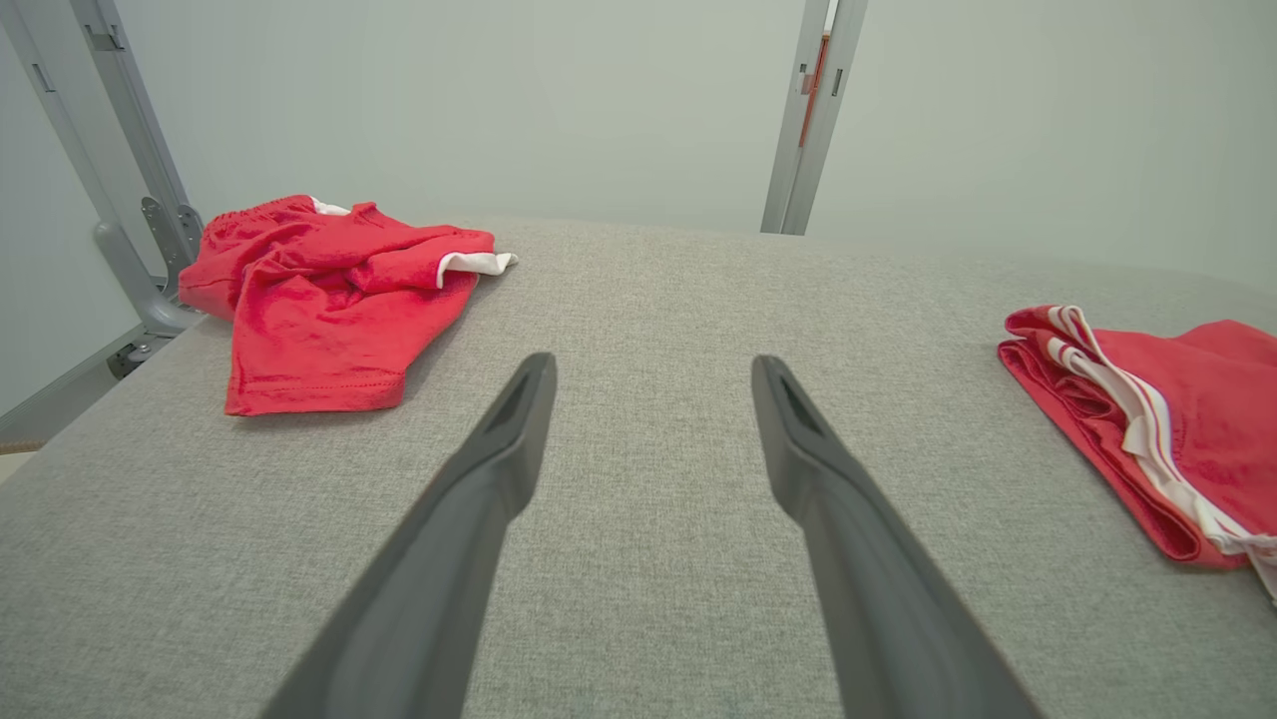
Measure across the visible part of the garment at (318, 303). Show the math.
Actual size ≈ 17.7 cm
Endpoints: (199, 308), (468, 297)
Size in the image = √((468 − 199)² + (308 − 297)²) = 269 px
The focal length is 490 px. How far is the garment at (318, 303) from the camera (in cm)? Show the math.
Depth = focal length × actual size / size in the image = 490 × 17.7 / 269 = 32.2 cm
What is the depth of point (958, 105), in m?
0.692
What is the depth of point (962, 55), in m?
0.657
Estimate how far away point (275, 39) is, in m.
0.669
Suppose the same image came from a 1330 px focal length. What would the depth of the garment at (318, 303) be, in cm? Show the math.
Depth = focal length × actual size / size in the image = 1330 × 17.7 / 269 = 87.5 cm
